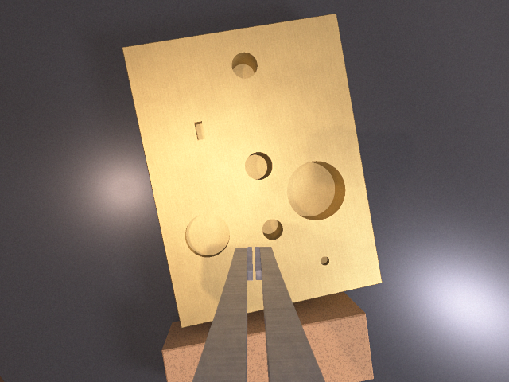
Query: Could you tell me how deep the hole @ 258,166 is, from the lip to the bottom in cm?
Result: 2.7
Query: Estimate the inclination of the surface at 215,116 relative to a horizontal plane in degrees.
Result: 0
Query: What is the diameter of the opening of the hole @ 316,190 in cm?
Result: 3.7
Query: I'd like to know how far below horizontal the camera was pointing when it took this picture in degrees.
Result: 85
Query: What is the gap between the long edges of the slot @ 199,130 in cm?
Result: 0.5
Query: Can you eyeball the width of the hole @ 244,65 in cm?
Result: 1.6
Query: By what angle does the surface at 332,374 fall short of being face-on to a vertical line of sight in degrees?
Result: 0
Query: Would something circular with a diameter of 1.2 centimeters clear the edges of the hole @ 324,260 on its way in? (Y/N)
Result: N
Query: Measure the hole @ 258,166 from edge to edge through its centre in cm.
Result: 1.7
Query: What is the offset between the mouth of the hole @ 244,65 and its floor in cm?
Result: 2.1
